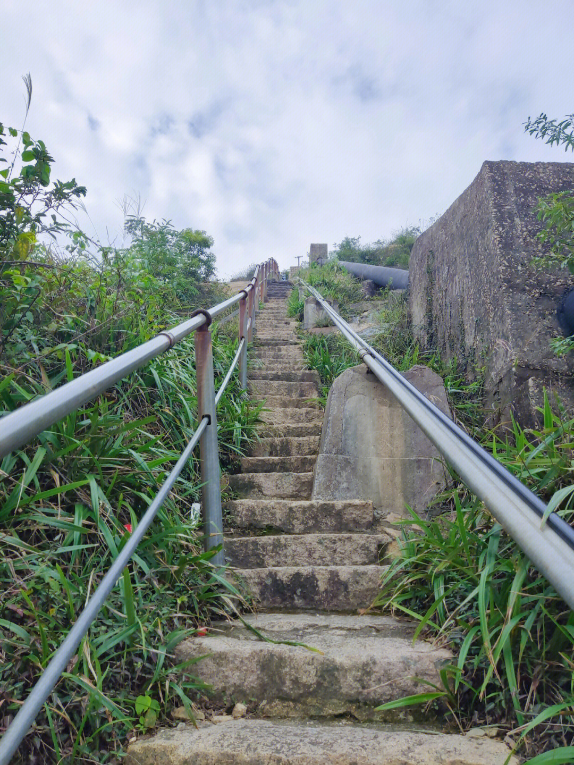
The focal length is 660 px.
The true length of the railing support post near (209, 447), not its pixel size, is 3 ft.
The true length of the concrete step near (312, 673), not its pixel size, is 3 ft.
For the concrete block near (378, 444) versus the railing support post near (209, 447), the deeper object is the concrete block.
